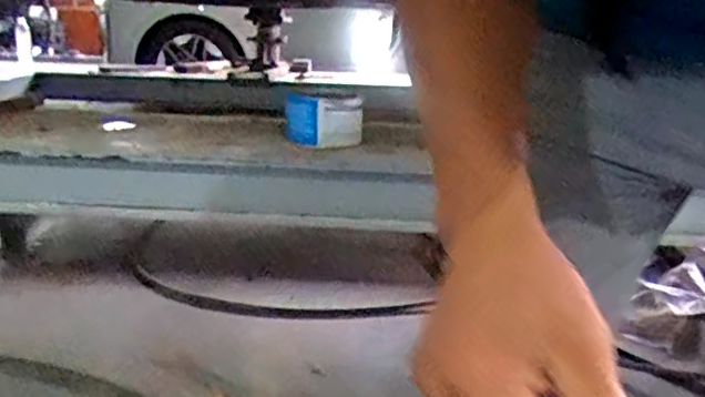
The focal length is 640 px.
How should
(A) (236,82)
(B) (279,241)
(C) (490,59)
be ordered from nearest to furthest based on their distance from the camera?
(C) (490,59)
(B) (279,241)
(A) (236,82)

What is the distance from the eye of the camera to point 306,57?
2.69 metres

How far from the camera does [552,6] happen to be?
0.44 m

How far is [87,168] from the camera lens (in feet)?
3.72

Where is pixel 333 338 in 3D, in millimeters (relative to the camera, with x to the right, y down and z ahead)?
(-49, 353, 1605)

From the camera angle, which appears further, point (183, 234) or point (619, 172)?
point (183, 234)

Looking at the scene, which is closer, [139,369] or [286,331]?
[139,369]

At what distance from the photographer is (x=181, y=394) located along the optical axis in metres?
1.35

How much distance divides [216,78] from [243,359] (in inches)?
50.80

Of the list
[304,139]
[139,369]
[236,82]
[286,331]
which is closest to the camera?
[304,139]

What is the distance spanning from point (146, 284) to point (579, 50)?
1647mm

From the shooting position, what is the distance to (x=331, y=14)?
9.232 feet

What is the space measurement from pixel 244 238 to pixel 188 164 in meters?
0.91

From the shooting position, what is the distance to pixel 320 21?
274.7cm

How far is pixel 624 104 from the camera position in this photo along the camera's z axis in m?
0.46

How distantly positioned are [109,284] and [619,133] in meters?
1.68

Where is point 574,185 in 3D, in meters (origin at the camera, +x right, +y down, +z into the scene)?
(0.163, -0.009, 0.467)

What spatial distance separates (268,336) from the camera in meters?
1.60

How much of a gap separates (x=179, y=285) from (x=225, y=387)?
1.852ft

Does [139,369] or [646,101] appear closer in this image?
[646,101]

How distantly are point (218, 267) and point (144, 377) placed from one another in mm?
643

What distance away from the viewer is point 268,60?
2.49m

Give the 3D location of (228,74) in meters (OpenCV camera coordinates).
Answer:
(-0.476, -0.476, 2.453)
